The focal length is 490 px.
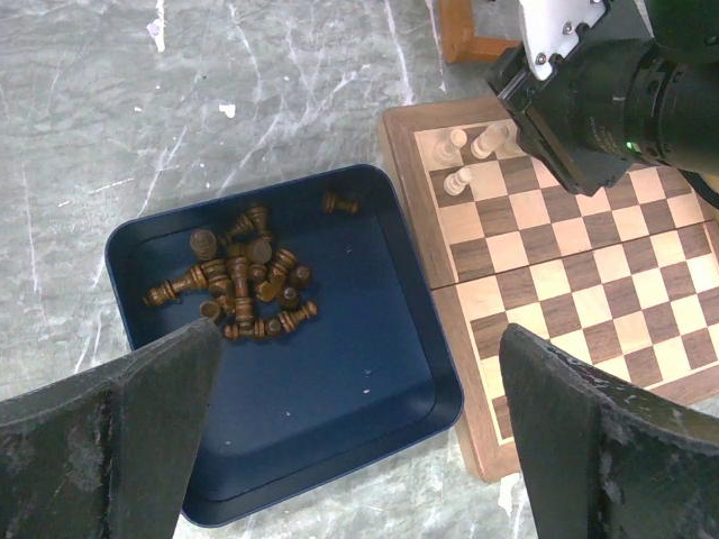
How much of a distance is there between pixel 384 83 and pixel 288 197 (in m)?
0.139

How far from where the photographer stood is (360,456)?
326 mm

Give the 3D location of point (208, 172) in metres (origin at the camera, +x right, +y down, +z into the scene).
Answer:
(-0.111, -0.072, 0.362)

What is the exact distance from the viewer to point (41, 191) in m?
0.336

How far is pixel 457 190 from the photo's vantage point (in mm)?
366

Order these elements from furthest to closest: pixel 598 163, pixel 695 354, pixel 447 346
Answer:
pixel 695 354 > pixel 447 346 > pixel 598 163

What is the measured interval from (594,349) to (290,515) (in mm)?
261

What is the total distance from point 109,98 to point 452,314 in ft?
0.967

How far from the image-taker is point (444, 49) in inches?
16.49

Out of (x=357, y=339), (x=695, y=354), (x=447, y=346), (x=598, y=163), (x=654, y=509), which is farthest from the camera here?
(x=695, y=354)

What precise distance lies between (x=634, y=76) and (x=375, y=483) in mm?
299

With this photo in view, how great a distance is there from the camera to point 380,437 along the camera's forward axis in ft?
1.149

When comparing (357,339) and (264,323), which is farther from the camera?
(357,339)

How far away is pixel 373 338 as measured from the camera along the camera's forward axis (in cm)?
36.3

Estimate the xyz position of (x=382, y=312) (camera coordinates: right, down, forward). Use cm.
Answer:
(1.8, 3.3, 36.7)

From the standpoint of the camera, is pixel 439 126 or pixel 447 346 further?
pixel 439 126

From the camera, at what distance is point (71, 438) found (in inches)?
3.09

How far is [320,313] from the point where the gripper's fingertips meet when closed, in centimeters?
21.2

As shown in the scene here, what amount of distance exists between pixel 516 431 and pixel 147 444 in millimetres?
91

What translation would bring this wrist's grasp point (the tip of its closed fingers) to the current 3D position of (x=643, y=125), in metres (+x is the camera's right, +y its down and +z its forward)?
(0.127, -0.083, 0.061)

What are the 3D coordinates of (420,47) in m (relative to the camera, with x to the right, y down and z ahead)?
(0.054, -0.193, 0.419)

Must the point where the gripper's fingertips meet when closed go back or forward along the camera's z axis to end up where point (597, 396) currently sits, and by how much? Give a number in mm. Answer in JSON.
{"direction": "back", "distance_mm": 65}

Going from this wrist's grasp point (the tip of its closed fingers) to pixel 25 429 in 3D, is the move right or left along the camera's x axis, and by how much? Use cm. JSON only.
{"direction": "left", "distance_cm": 4.7}

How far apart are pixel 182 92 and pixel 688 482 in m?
0.389

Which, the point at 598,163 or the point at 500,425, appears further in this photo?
the point at 500,425

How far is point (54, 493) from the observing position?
0.075 m

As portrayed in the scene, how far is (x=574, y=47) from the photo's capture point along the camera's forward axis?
0.239 meters
